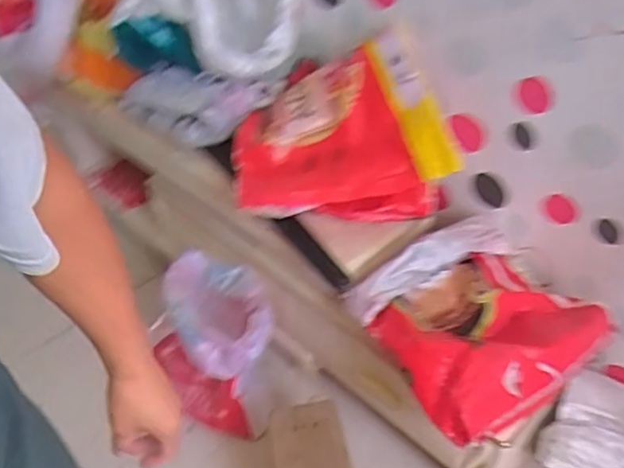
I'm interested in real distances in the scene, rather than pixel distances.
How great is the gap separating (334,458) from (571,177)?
0.752m

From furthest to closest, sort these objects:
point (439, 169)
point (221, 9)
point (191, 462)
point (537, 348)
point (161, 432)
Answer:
point (221, 9), point (191, 462), point (439, 169), point (537, 348), point (161, 432)

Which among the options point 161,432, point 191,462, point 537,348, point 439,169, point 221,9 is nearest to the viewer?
point 161,432

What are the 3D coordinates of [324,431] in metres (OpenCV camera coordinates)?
(0.026, 0.404, 1.272)

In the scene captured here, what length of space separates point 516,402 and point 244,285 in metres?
0.704

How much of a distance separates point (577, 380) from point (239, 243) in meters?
0.839

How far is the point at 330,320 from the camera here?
1.385 metres

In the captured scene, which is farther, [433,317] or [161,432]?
[433,317]

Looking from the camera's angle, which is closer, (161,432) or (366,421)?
(161,432)

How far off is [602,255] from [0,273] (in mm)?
1404

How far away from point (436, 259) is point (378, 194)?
17.8cm

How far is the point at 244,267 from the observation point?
61.14 inches

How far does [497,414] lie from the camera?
109.3 centimetres

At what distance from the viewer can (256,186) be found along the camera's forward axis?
1.302m

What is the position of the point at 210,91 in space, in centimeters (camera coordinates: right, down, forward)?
(-25.3, -35.8, 155.9)

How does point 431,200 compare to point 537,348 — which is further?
point 431,200

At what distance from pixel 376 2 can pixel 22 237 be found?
1281 mm

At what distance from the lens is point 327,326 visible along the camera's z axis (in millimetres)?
1406

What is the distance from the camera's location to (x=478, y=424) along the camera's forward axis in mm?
1078

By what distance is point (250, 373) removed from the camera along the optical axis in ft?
4.791

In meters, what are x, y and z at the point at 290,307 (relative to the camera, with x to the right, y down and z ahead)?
(-0.052, 0.178, 1.509)

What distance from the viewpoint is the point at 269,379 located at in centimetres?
157.9

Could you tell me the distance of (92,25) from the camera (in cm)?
170.2
